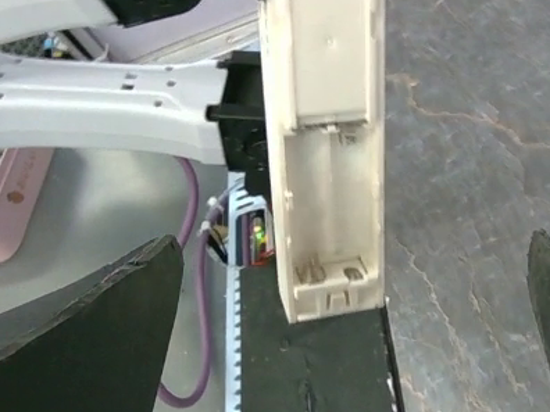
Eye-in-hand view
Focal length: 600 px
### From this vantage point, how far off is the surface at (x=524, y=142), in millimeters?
about 466 millimeters

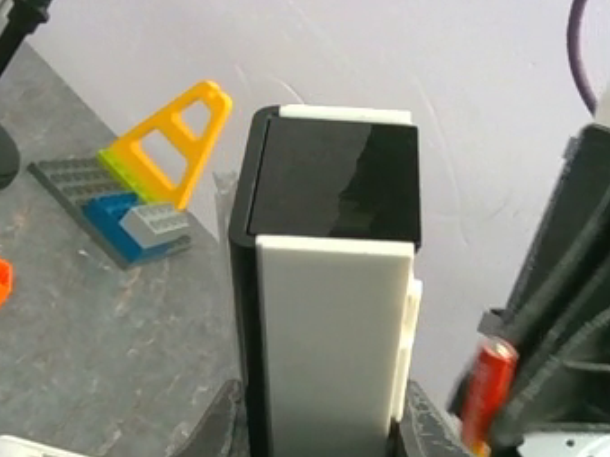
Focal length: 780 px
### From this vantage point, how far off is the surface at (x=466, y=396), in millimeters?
about 229 millimeters

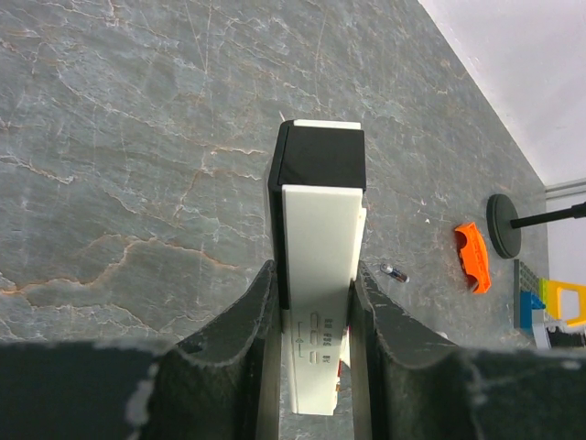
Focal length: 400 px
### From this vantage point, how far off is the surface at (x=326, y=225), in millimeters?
about 97 millimeters

